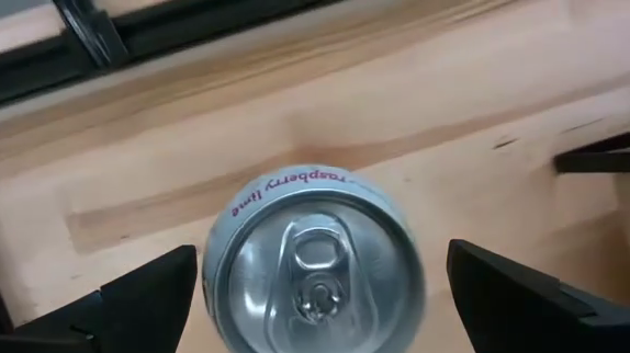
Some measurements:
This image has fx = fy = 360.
Input: How far are the tips of the gripper jaws from the lone can at column 312, row 284?
Output: The lone can at column 312, row 284 is 0.4 inches away.
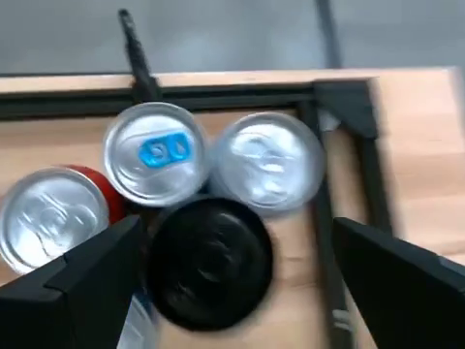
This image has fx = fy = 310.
Input: How far are the tips of the gripper jaws from the black-topped can?
Output: The black-topped can is 1.0 inches away.
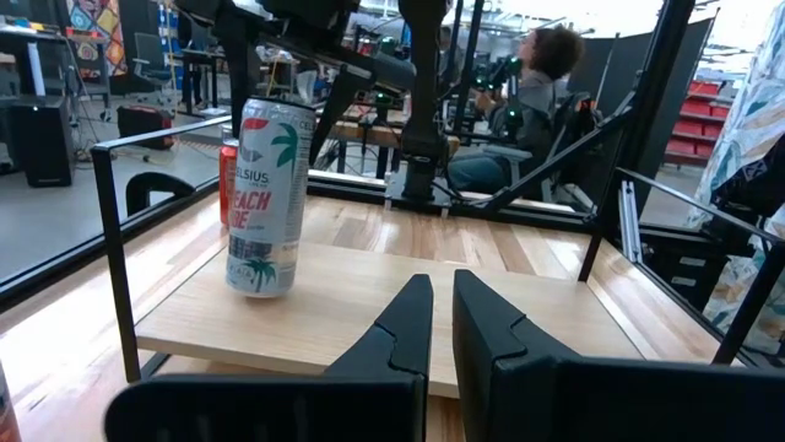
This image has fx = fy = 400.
Input: How far are the tips of the gripper jaws from the tall can?
Output: The tall can is 8.7 inches away.
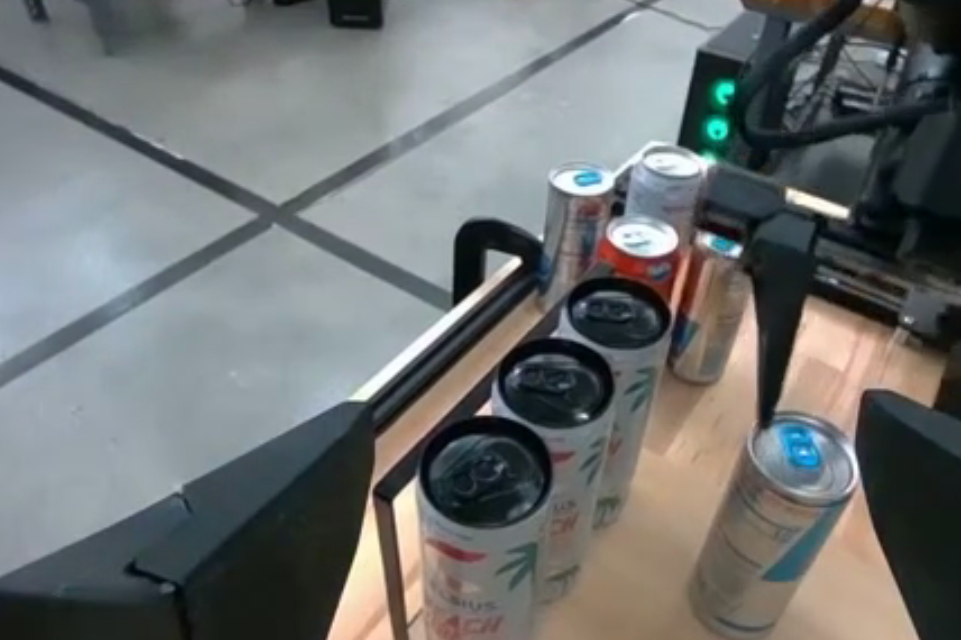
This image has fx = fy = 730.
Input: How far are the tips of the gripper jaws from the blue-and-silver can?
Output: The blue-and-silver can is 10.6 inches away.
